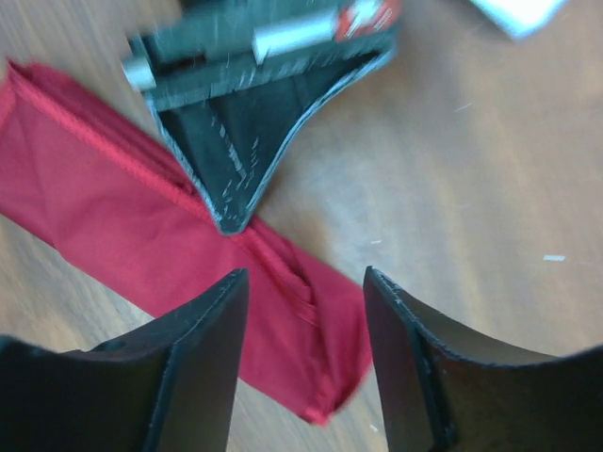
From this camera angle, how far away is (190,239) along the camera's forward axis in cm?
21.0

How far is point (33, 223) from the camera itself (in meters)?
0.204

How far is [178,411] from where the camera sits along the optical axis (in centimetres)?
7.2

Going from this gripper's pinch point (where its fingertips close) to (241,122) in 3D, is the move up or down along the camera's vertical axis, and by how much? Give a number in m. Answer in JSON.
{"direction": "up", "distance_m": 0.066}

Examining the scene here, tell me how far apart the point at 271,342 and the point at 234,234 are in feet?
0.213

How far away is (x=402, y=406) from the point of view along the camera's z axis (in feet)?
0.303

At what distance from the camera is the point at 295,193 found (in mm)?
213

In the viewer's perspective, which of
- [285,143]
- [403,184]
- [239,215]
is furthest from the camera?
[403,184]

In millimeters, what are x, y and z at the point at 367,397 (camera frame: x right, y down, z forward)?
(37, 103, 230)

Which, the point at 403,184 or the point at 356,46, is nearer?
the point at 356,46

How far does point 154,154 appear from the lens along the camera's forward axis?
20.4 cm

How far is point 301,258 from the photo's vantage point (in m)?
0.215

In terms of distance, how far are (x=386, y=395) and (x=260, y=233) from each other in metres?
0.123

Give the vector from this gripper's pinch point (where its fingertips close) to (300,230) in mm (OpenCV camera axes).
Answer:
(-4, -19, 66)

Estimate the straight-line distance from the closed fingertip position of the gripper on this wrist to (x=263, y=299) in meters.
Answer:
0.071

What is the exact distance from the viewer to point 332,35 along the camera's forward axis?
128 mm

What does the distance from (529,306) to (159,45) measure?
0.244 metres

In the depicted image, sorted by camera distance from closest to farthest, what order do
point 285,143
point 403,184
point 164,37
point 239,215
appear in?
1. point 164,37
2. point 285,143
3. point 239,215
4. point 403,184

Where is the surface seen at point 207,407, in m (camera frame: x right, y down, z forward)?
(-0.025, 0.044, 0.092)

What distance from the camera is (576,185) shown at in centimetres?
22.5

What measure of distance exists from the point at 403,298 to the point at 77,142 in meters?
0.193

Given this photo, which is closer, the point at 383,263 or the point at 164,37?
the point at 164,37

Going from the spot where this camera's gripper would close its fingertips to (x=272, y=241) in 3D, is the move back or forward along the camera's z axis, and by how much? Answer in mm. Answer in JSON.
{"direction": "forward", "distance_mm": 65}

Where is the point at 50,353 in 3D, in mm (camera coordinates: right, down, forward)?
(-29, 14, 41)

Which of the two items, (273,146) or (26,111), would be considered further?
(26,111)

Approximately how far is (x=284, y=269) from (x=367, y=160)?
0.079 metres

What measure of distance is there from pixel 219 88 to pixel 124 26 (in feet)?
0.338
